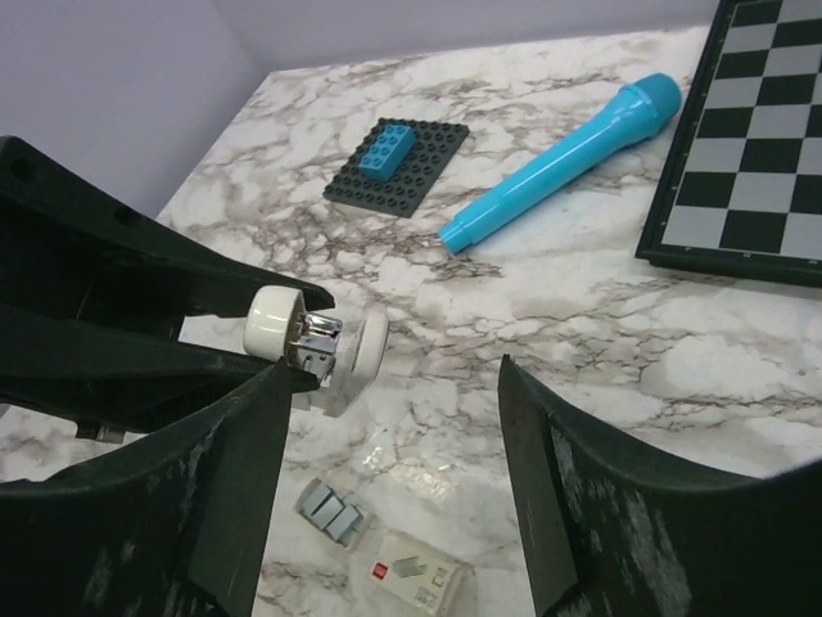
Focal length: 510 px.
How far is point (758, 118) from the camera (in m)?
0.385
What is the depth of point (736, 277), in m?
0.344
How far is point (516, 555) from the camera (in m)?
0.309
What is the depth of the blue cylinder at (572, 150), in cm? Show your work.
Actual span ~ 22.8 cm
Opposite edges: (440, 231), (677, 87)
Apparent span = sqrt((677 - 440)**2 + (231 - 87)**2) = 277 px
Depth = focal length * actual span / apparent span = 510 * 22.8 / 277 = 42.0 cm
